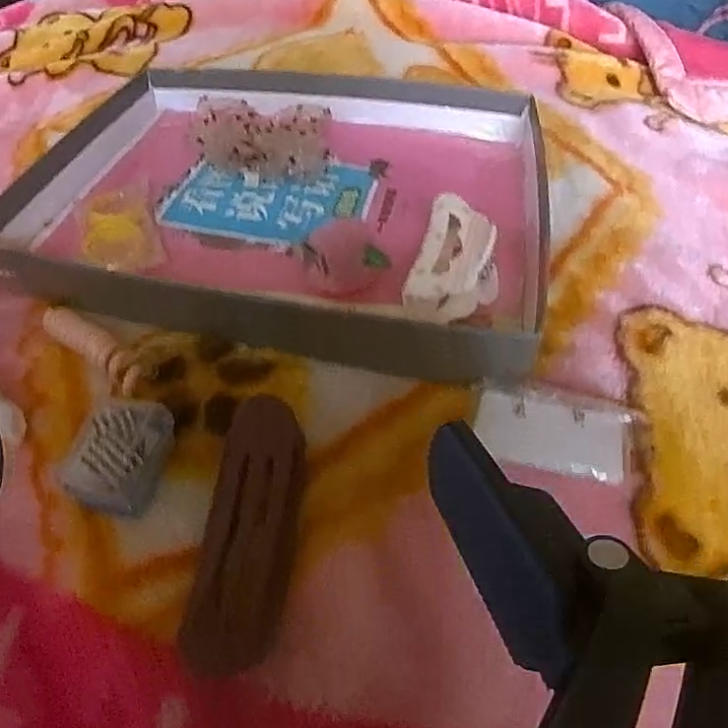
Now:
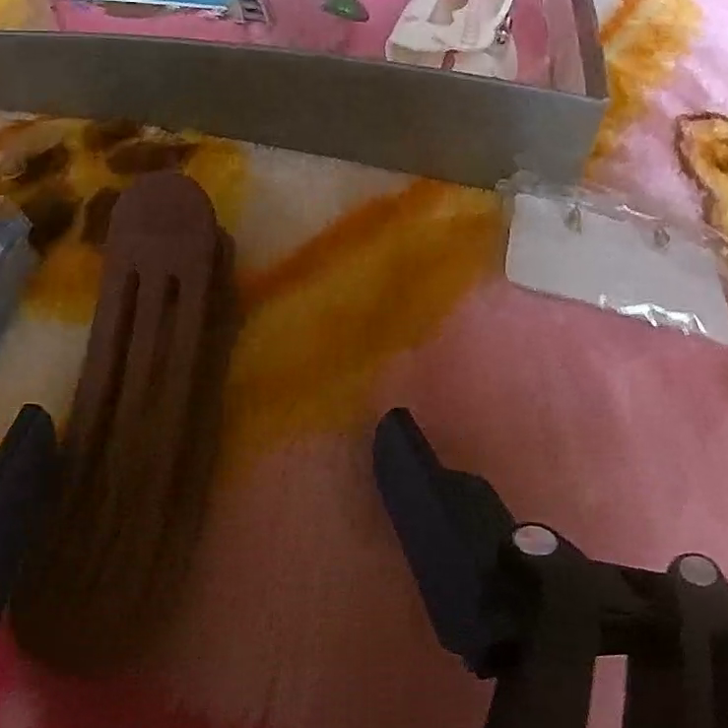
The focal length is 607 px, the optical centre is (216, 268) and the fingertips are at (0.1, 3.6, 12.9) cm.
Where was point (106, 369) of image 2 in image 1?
[230, 512]
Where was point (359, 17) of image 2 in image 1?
[385, 266]
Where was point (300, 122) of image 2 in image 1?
[344, 348]
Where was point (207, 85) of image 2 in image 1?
[283, 323]
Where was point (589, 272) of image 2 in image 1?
[527, 443]
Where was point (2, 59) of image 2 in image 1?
[137, 292]
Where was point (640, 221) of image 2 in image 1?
[568, 405]
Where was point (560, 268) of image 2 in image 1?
[507, 442]
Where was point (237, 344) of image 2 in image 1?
[305, 495]
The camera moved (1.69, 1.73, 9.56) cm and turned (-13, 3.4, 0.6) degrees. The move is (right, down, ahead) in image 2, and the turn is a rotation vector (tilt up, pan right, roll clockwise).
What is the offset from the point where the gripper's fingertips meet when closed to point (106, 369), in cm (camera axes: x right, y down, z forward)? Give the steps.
Match in image 1: (230, 512)
Lens distortion: small
With the camera's turn undone = (230, 512) rotated by (13, -3.4, -0.6) degrees = (196, 363)
Shift in x = 196 - 106 = 90 px
Pixels from centre = 196 - 216 = -20 px
Depth = (focal length * move right - pixels from centre * move ahead) / shift = (607 * 1.69 - (-20) * 9.56) / 90 = (1025.83 - (-191.2)) / 90 = 1217.03 / 90 = 13.5 cm
Right of the camera = (x - centre x) * depth / focal length = (106 - 216) * 13.5 / 607 = -2.4 cm
Down from the camera = (y - centre y) * depth / focal length = (369 - 268) * 13.5 / 607 = 2.2 cm
Offset = (right, down, depth) - fingertips = (-2.4, 2.2, 13.5) - (0.1, 3.6, 12.9) = (-2.5, -1.4, 0.6) cm
If I closed now, would that point be between the fingertips? maybe
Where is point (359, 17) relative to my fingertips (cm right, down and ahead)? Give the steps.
Match in image 1: (385, 266)
Lens distortion: too large to triangulate
Depth by eye ≈ 18.6 cm
Right of the camera ≈ 4.8 cm
Down from the camera ≈ -8.4 cm
Offset = (right, down, depth) - fingertips = (4.8, -8.4, 18.6) - (0.1, 3.6, 12.9) = (4.7, -12.0, 5.7) cm
If I closed now, would that point be between the fingertips? no
